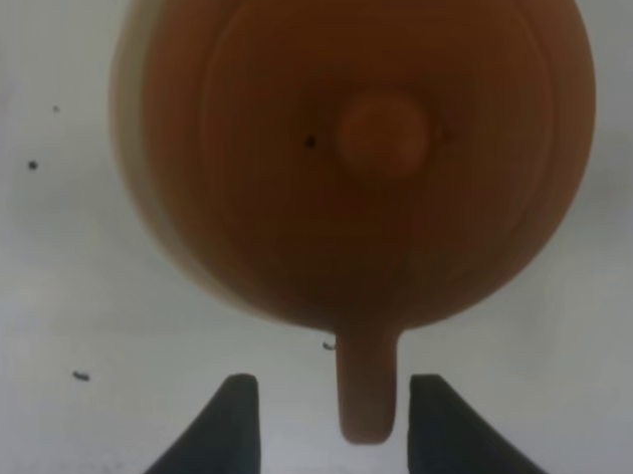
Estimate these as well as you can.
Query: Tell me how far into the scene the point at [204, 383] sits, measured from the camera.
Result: 6.6 inches
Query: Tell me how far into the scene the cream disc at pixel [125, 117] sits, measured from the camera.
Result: 5.7 inches
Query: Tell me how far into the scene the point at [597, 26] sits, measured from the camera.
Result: 6.0 inches
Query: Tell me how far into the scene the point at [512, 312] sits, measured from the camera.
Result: 6.8 inches
